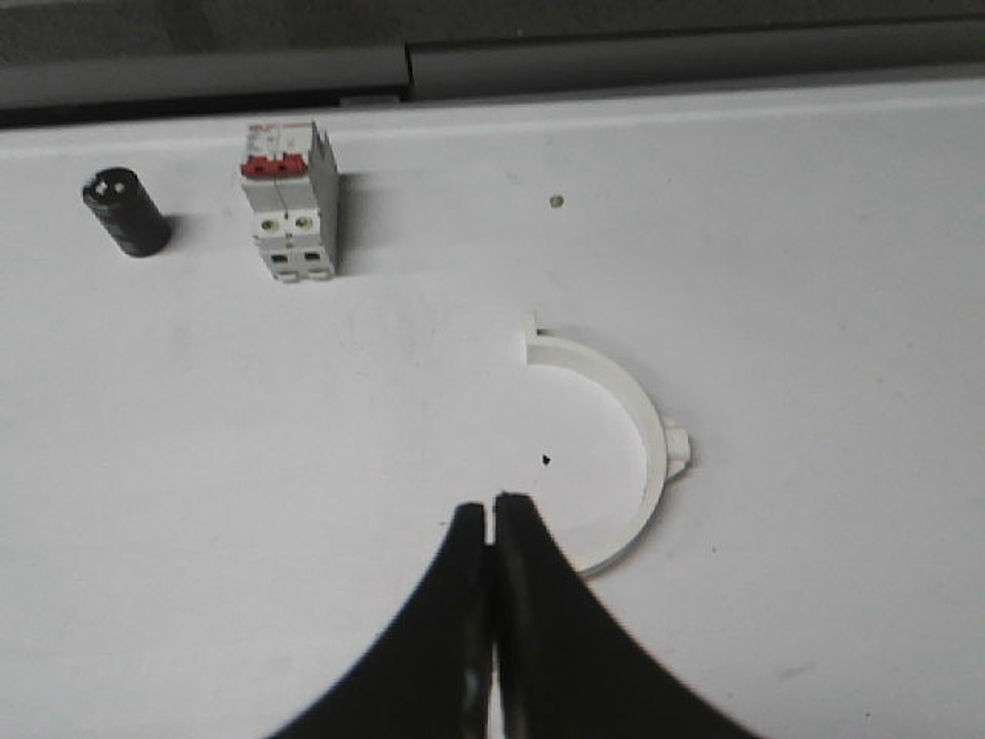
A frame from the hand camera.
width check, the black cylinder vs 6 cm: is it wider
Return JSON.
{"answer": false}

